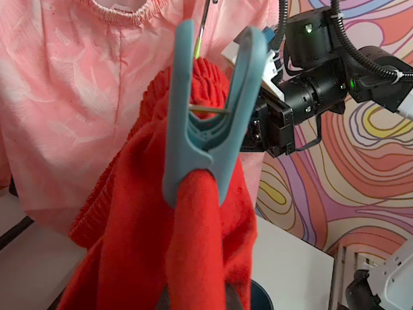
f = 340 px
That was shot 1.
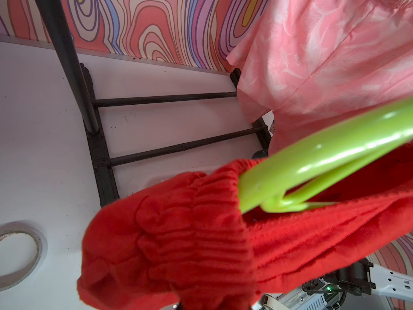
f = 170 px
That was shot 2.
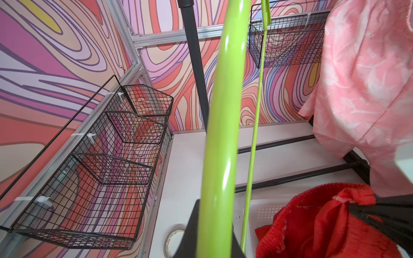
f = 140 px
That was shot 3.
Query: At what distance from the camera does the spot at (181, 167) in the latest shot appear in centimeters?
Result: 67.5 centimetres.
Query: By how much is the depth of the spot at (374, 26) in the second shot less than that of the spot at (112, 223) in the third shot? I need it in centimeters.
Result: 11.4 centimetres.
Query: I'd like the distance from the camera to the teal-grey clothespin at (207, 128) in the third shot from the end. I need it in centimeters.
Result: 9.4 centimetres.
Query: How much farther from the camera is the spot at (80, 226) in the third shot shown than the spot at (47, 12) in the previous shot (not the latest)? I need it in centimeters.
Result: 12.7 centimetres.
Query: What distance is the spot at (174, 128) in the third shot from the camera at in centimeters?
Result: 84.6 centimetres.
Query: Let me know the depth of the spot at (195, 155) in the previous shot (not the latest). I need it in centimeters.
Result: 54.9 centimetres.
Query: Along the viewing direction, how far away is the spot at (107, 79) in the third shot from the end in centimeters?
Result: 47.5 centimetres.
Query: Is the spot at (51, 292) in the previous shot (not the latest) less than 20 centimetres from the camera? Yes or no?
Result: No.
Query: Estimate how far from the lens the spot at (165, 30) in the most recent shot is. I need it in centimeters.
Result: 53.6 centimetres.
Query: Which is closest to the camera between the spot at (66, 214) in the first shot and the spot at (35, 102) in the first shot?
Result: The spot at (35, 102) in the first shot.
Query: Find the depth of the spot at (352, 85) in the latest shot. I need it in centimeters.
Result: 38.5 centimetres.
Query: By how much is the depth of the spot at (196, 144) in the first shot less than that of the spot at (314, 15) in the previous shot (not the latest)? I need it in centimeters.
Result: 22.7 centimetres.
